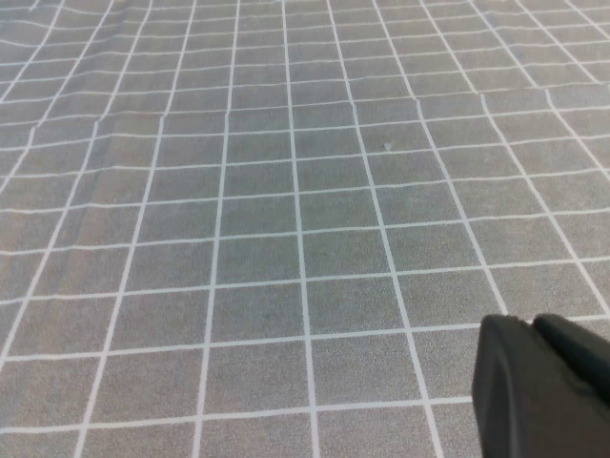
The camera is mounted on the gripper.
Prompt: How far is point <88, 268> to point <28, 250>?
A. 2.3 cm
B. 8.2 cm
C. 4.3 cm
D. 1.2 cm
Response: C.

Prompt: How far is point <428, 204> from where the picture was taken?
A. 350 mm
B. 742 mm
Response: A.

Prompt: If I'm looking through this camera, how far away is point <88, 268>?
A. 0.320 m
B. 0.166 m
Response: A.

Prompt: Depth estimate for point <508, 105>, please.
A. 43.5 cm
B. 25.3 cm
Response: A.

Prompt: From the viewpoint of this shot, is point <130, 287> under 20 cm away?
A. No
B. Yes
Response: A.

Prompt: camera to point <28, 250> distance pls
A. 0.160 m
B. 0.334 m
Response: B.

